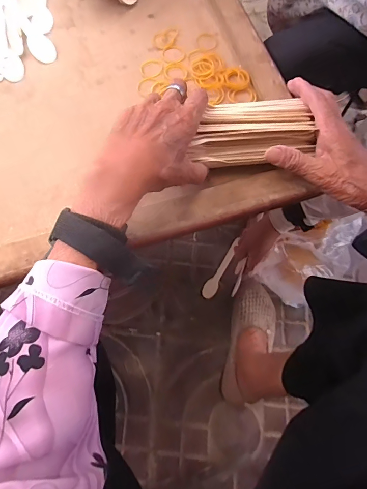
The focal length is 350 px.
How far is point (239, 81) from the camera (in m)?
0.420
